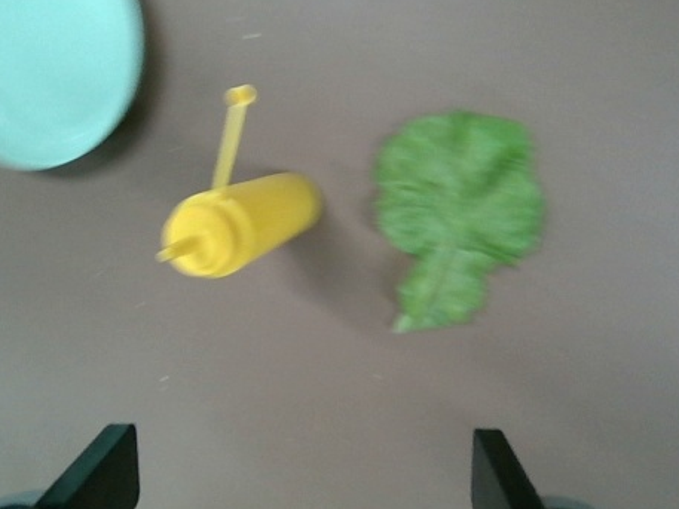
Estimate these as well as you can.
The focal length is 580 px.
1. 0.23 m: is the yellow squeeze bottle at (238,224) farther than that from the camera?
yes
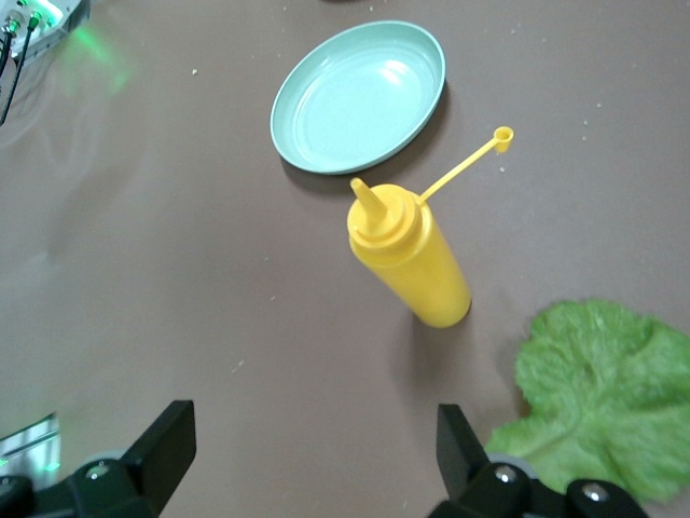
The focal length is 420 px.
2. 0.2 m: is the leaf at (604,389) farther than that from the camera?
yes
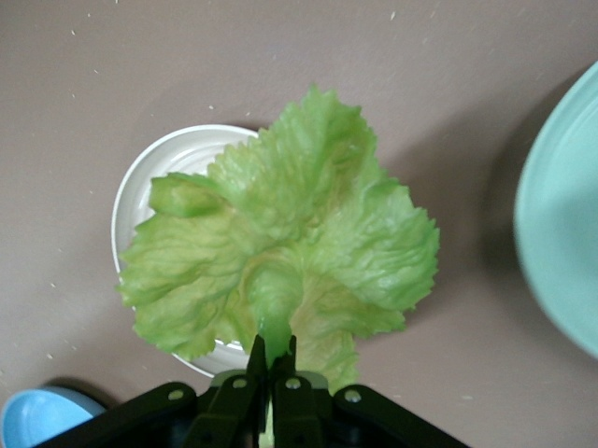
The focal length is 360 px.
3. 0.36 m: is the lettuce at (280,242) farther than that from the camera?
no
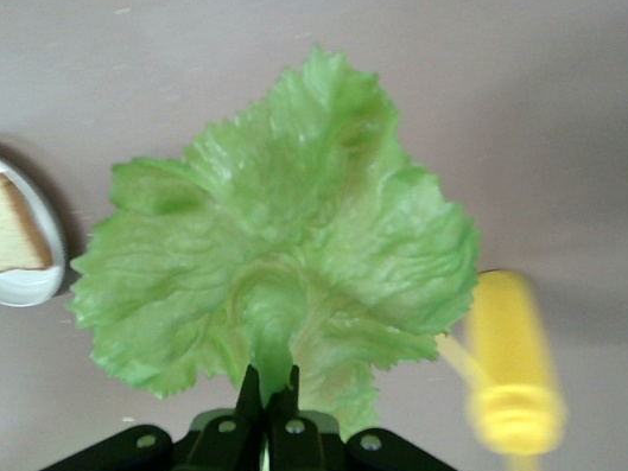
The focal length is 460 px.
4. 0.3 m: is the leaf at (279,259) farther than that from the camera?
no
